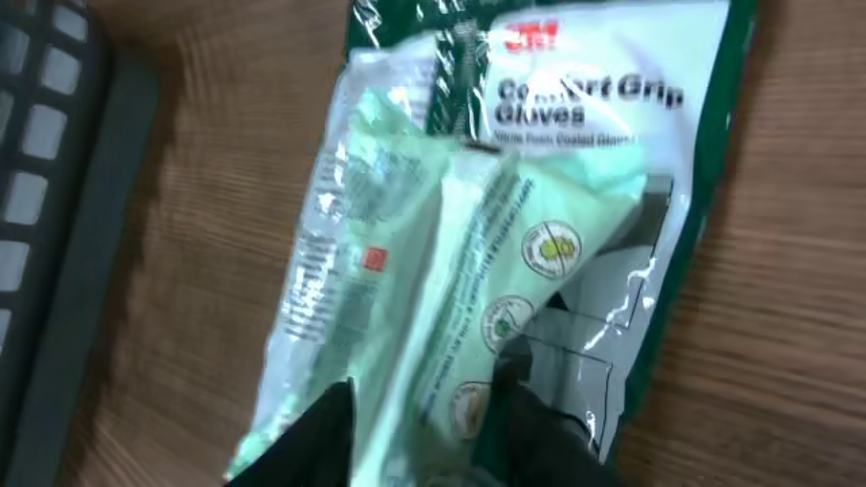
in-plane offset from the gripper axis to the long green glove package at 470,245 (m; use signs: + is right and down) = 0.009, -0.031
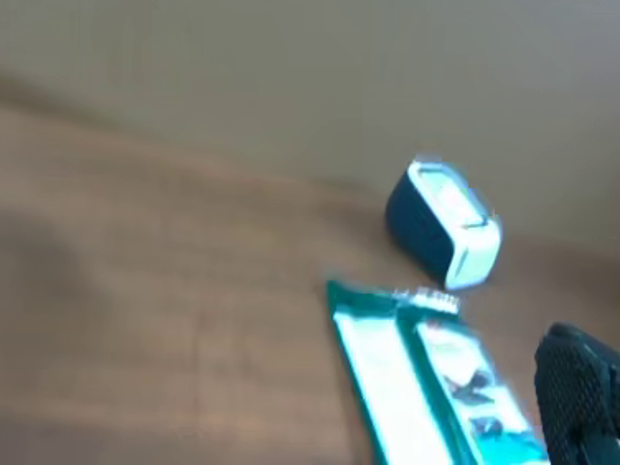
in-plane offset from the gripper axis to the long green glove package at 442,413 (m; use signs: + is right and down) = 0.128, 0.240
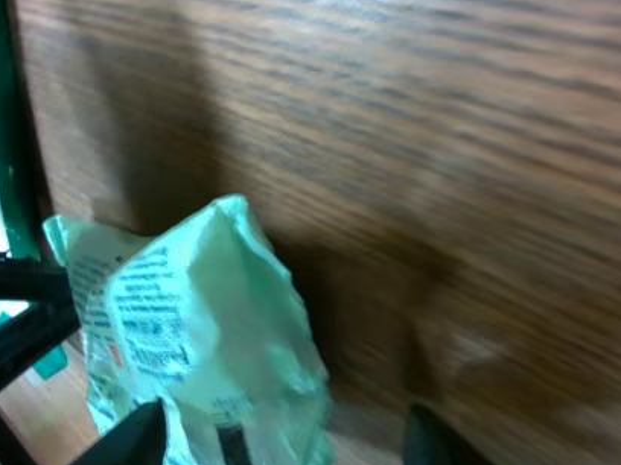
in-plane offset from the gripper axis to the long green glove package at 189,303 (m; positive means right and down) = -0.019, -0.020
